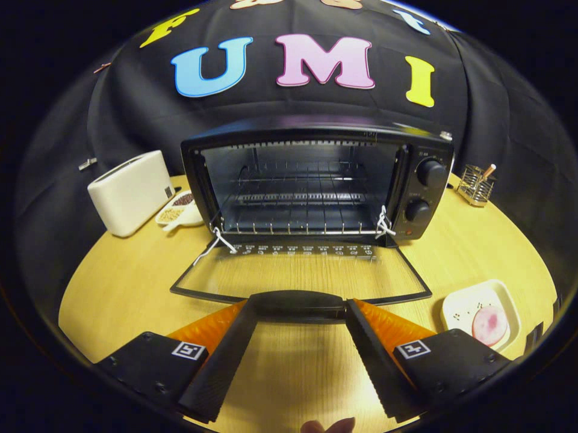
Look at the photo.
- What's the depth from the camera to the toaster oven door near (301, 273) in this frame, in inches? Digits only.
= 10.1
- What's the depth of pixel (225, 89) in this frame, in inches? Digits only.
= 21.2
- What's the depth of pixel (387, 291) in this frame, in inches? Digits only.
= 8.6
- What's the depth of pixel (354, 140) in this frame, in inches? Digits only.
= 7.5
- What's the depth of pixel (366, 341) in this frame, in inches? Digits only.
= 3.2
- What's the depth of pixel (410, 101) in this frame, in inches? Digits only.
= 21.6
